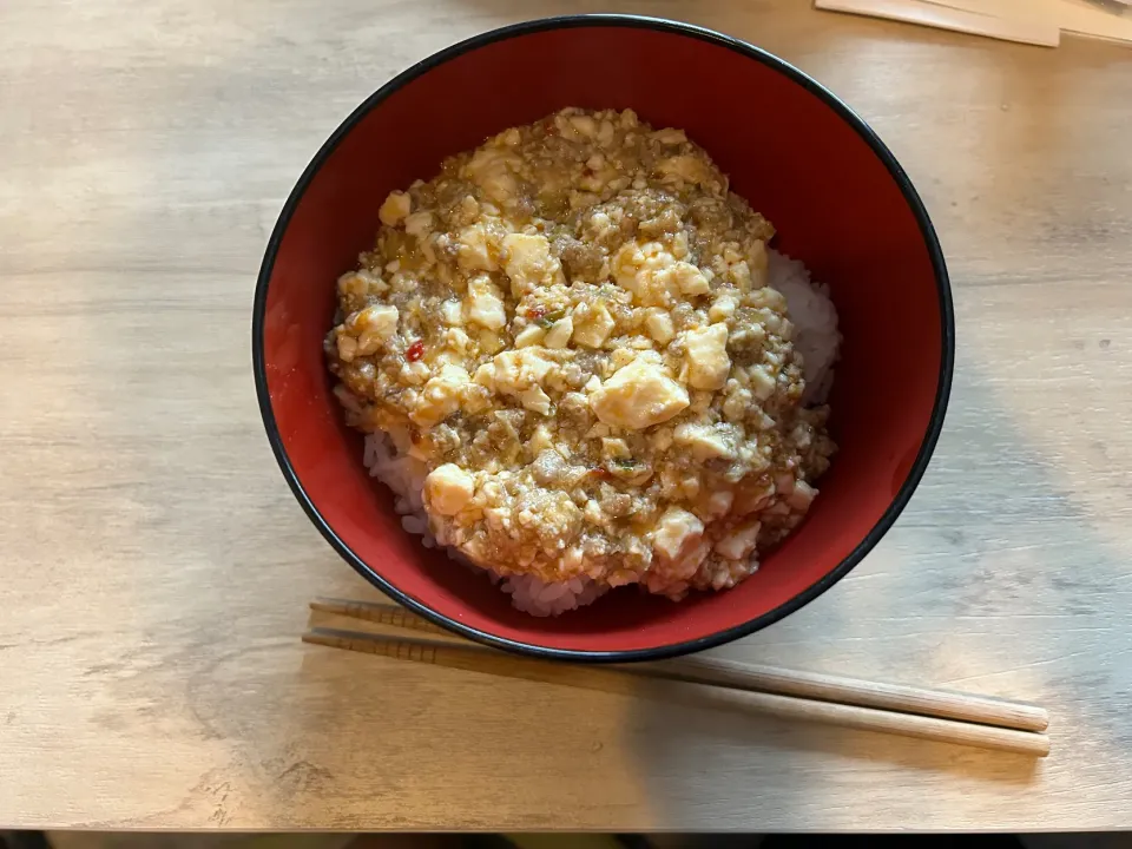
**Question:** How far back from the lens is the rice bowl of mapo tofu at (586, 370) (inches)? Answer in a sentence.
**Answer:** I'd say 14.2in.

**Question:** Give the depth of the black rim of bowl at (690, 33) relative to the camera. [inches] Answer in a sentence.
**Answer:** I'd estimate 14.1in.

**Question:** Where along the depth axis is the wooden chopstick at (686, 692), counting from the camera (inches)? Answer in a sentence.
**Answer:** It's 15.6in away.

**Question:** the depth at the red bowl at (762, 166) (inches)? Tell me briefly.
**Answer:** 15.6in, roughly.

